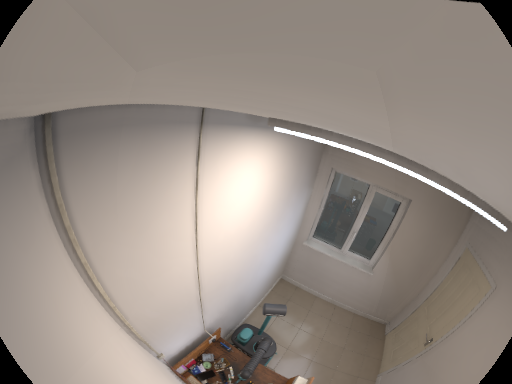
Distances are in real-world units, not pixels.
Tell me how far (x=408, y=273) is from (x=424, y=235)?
0.63 m

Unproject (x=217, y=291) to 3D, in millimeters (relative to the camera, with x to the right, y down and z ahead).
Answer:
(-255, 660, 1029)

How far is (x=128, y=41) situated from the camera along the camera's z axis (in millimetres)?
19

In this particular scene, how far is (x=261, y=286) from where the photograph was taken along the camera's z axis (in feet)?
6.60

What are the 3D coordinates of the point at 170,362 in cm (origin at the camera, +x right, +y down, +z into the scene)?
(-67.6, 134.9, 81.3)

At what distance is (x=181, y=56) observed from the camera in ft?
0.11

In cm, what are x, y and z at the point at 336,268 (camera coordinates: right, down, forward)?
(122.9, 116.8, 234.1)

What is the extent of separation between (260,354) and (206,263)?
93.9 centimetres

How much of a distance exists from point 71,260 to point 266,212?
1105mm

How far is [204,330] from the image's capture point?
3.608ft

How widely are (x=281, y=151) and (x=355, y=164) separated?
1342 millimetres

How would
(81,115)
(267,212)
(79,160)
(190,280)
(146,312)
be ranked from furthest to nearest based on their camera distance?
(267,212) → (190,280) → (146,312) → (79,160) → (81,115)

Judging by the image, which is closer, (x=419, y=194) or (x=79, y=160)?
(x=79, y=160)

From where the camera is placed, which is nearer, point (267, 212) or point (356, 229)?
point (267, 212)

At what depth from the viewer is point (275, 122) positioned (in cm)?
64.0

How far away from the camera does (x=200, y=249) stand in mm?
733

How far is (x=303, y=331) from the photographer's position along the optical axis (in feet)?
6.53

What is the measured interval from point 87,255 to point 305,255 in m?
2.74

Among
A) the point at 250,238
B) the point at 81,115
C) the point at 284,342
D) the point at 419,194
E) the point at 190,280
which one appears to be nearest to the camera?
the point at 81,115

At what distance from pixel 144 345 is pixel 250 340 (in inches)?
56.56

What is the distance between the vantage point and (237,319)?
1776 millimetres

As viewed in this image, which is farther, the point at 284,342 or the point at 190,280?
the point at 284,342

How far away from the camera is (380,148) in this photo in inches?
17.92
